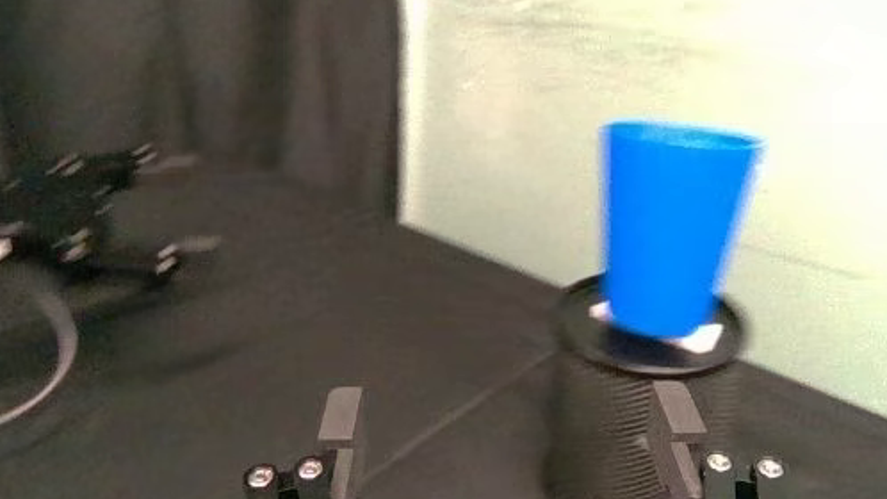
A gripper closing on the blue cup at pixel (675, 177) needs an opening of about 1.9 inches.
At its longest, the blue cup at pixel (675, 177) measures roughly 3.7 inches.
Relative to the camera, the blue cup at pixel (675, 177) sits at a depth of 10.1 inches.
